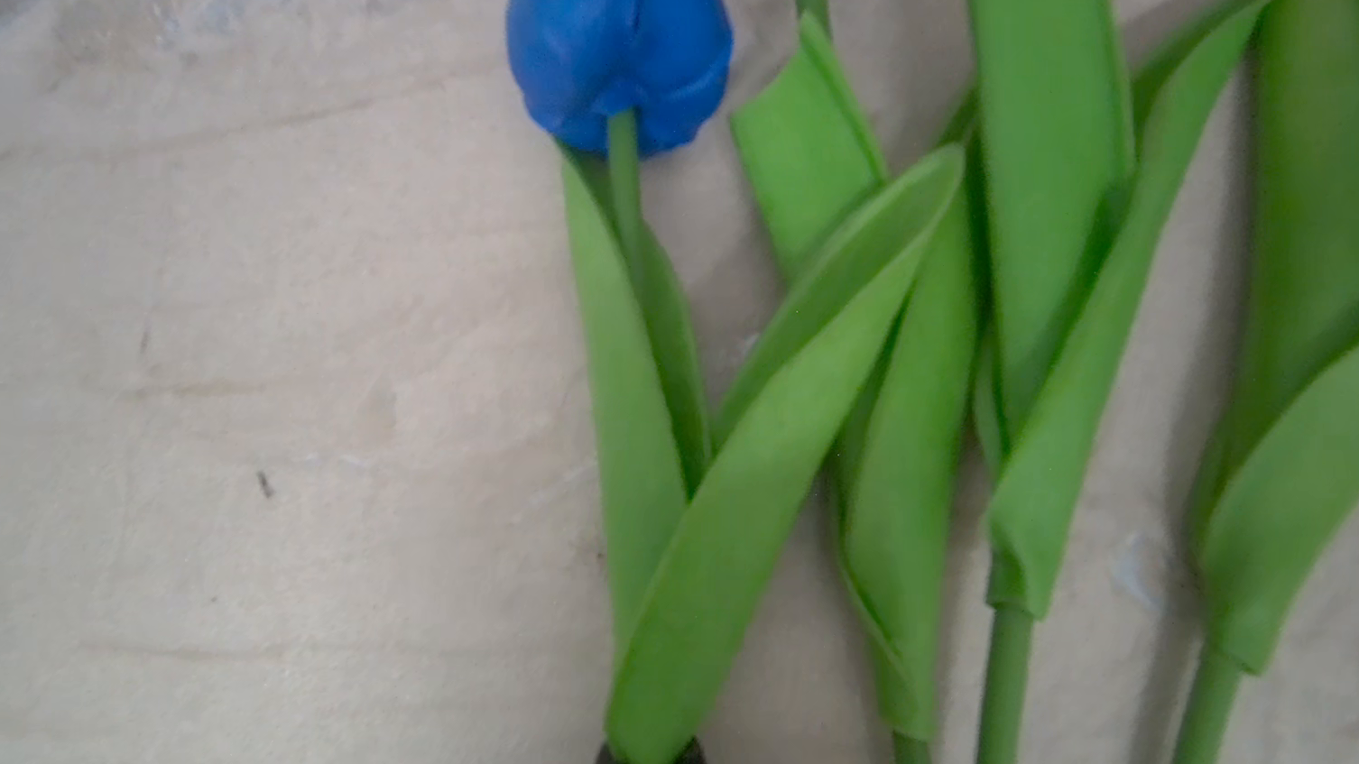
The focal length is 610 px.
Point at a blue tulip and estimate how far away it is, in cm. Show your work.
Position in the image: (615, 33)
Endpoints: (506, 29), (732, 29)
Size in pixels = 732 - 506 = 226 px
Physical size ≈ 3.3 cm
Depth = focal length * physical size / size in pixels = 610 * 3.3 / 226 = 8.9 cm
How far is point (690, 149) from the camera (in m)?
0.110
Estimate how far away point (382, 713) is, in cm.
10.4
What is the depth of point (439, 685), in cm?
10.4
